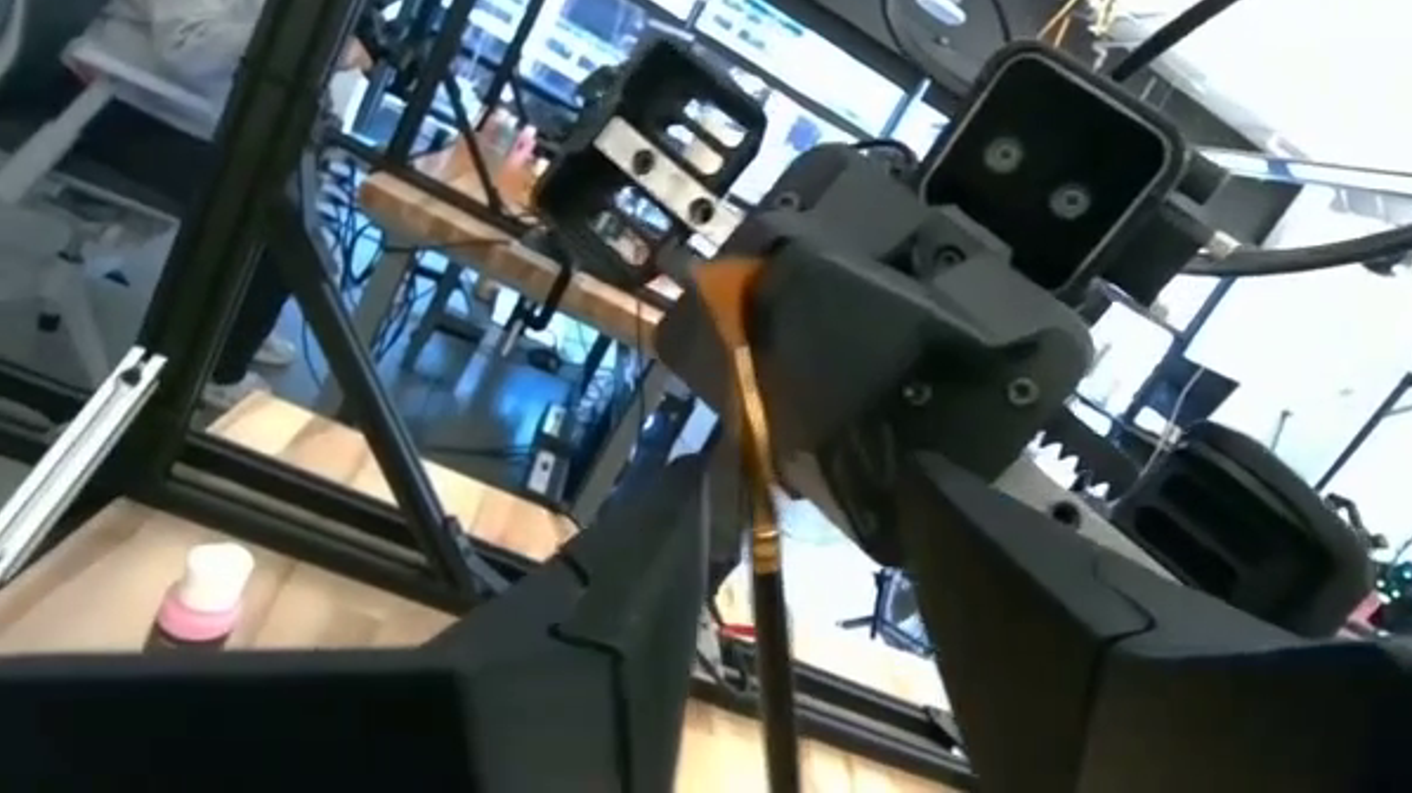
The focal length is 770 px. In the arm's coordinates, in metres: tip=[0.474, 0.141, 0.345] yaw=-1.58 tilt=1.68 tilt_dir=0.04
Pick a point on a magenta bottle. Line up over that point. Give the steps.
Magenta bottle: pixel (199, 612)
Going straight down, the gripper lands at: (822, 490)
Offset right in the picture ≈ -0.173 m
Offset up in the picture ≈ 0.221 m, after correcting for the viewing angle (in raw pixels, the point is below the landing spot)
Picture right, in the arm's axes = (cos(yaw), sin(yaw)) = (cos(-1.58), sin(-1.58)) = (-0.009, -1.000)
Picture up, in the arm's axes = (-sin(yaw), cos(yaw)) = (1.000, -0.009)
Move = offset right × picture right + offset up × picture up = -0.173 × (-0.009, -1.000) + 0.221 × (1.000, -0.009) = (0.223, 0.171) m
New position = tip + move = (0.474, 0.141) + (0.223, 0.171) = (0.697, 0.312) m
Distance to move = √(0.223² + 0.171²) = 0.281 m
Lined up to begin with (within 0.02 m)? 0.281 ≥ 0.02, so no
